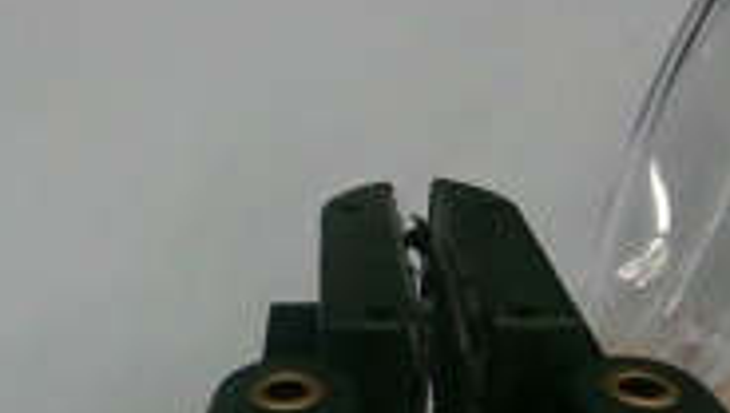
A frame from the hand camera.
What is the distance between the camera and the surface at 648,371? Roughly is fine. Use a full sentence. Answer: In camera coordinates, the surface at 648,371 has a depth of 0.08 metres.
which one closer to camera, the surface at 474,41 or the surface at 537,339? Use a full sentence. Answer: From the camera's viewpoint, the closer of the surface at 474,41 and the surface at 537,339 is the surface at 537,339.
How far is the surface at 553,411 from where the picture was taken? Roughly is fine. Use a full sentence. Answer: From the lens, the surface at 553,411 is about 0.08 metres away.
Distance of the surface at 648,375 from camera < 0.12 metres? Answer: Yes
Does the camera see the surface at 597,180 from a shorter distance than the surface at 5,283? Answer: No
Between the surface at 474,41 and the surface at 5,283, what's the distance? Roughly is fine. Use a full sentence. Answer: The distance from the surface at 474,41 to the surface at 5,283 is 0.22 metres.
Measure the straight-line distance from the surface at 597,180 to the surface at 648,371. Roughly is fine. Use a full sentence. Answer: From the surface at 597,180 to the surface at 648,371 it is 0.27 metres.
